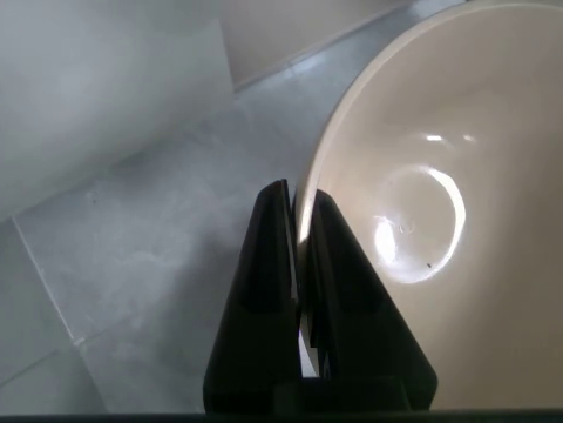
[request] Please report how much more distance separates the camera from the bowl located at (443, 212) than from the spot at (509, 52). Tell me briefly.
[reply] About 3.4 cm.
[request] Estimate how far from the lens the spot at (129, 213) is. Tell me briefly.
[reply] I'd say 64.9 cm.
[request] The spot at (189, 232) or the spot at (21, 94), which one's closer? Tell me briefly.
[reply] The spot at (21, 94), by the look of it.
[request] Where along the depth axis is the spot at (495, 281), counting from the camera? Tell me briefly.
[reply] It's about 15.8 cm away.
